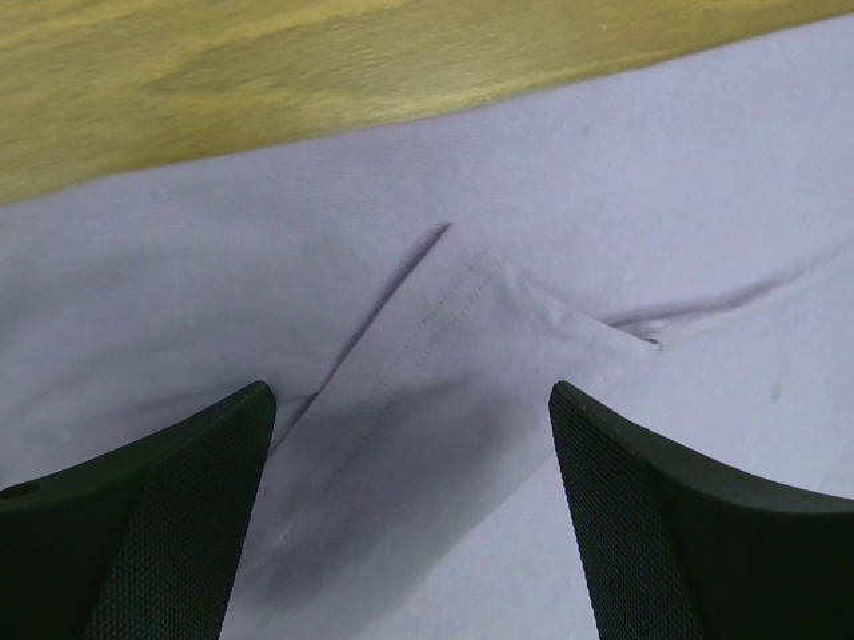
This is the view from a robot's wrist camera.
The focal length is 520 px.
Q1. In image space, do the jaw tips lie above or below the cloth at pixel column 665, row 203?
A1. Below.

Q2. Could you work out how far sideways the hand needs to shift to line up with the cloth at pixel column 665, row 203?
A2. 97 millimetres to the right.

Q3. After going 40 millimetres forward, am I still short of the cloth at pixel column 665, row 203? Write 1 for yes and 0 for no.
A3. 1

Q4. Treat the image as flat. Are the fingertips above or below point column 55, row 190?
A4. Below.

